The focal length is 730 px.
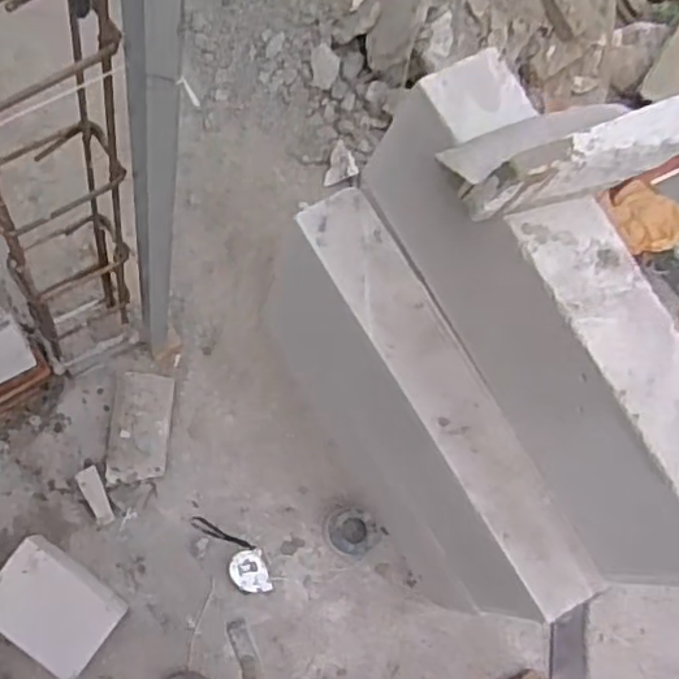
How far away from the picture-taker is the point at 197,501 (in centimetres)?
124.6

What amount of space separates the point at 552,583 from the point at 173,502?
621 millimetres

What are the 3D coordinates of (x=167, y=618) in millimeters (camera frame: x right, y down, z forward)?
(-292, 477, 1169)

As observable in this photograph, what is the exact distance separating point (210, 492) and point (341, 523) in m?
0.235

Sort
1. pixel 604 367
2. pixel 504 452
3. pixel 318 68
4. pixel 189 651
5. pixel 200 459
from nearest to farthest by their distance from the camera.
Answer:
pixel 604 367 → pixel 504 452 → pixel 189 651 → pixel 200 459 → pixel 318 68

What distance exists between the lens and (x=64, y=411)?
123.4 cm

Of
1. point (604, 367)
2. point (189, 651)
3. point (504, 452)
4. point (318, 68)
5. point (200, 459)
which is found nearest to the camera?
point (604, 367)

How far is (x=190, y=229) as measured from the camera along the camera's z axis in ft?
4.520

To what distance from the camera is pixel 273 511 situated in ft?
4.141

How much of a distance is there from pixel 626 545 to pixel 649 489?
11.4 cm

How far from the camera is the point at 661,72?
1.585m

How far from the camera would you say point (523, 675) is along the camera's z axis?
129.2 centimetres

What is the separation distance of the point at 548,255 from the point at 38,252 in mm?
915

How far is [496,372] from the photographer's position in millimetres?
963

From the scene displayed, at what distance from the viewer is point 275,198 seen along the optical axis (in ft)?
4.828

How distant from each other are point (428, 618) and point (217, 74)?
1.085 meters

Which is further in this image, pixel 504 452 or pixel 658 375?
pixel 504 452

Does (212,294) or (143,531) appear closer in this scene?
(143,531)

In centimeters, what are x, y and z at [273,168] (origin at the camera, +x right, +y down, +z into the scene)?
(-13.9, -32.6, 147.4)

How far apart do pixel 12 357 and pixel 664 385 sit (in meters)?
0.795

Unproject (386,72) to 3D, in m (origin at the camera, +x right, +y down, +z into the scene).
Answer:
(0.069, -0.481, 1.459)

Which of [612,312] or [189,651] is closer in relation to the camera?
[612,312]

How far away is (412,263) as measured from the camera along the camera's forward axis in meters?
1.003
